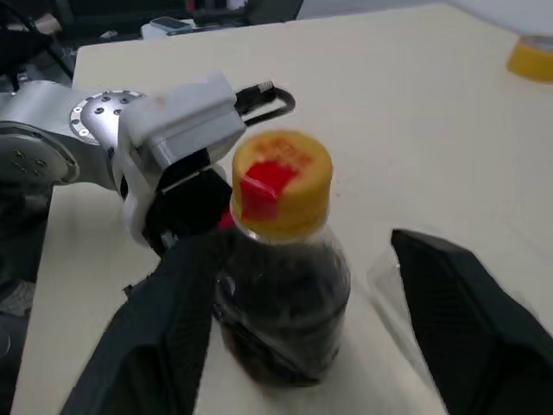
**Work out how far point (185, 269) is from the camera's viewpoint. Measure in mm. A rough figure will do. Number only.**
74

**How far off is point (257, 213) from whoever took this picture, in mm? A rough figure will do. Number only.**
98

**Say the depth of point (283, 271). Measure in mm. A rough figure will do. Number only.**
121

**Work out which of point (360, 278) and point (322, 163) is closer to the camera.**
point (322, 163)

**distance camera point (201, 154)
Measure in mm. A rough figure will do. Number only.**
137

